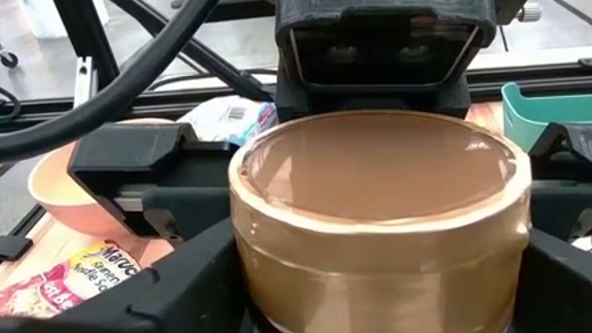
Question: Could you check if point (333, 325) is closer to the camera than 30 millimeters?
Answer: no

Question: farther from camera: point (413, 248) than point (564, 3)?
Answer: no

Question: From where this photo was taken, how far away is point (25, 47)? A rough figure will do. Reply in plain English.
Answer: The camera is 3924 millimeters from point (25, 47).

